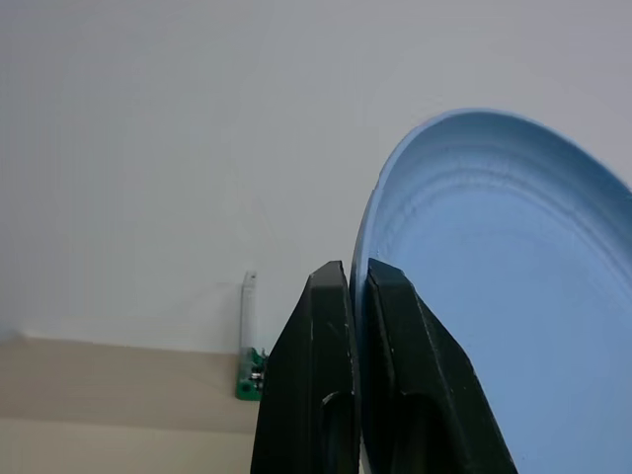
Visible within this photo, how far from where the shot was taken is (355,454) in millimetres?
63

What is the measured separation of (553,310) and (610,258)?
5.6cm

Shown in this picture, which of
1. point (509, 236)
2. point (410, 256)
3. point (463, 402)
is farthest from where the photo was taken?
point (509, 236)

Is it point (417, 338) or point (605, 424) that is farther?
point (605, 424)

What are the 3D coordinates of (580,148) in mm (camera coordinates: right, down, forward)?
(122, -42, 177)

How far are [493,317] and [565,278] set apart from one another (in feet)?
0.181

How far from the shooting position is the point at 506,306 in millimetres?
143

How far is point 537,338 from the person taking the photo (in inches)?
5.63

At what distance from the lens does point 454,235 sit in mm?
146

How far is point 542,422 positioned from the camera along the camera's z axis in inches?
4.91

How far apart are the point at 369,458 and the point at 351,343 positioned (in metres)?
0.025

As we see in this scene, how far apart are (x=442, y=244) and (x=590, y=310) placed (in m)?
0.081

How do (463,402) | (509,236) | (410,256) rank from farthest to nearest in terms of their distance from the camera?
(509,236) → (410,256) → (463,402)

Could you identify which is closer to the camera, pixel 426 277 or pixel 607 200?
pixel 426 277

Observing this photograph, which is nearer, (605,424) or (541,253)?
(605,424)

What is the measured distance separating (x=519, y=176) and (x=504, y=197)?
1.5 cm

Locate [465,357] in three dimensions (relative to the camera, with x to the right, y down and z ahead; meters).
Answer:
(0.026, 0.020, 0.066)

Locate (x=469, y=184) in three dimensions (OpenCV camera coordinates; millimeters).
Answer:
(63, -22, 157)

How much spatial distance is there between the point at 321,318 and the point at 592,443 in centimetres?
12.1

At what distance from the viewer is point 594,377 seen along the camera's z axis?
0.146 metres

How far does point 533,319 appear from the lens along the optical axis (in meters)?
0.147

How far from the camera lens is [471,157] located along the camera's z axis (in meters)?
0.156

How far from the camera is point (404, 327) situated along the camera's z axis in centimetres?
6.9
